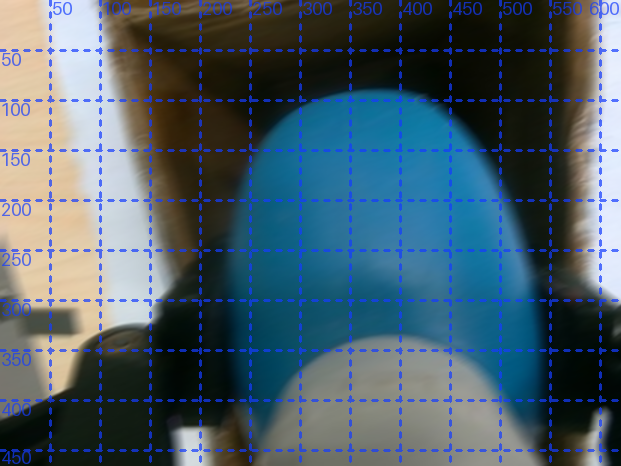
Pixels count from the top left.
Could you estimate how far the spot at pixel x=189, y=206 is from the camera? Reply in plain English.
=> About 8.9cm.
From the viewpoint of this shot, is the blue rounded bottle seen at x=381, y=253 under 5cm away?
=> No.
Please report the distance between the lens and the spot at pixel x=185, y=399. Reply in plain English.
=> 7.5cm, roughly.
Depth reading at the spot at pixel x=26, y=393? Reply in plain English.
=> About 119.5cm.
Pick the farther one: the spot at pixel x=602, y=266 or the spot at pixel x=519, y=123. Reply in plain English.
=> That's the spot at pixel x=602, y=266.
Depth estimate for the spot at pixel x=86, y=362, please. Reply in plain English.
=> Its depth is about 6.4cm.
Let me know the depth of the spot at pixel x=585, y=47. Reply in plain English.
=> The camera is 8.2cm from the spot at pixel x=585, y=47.
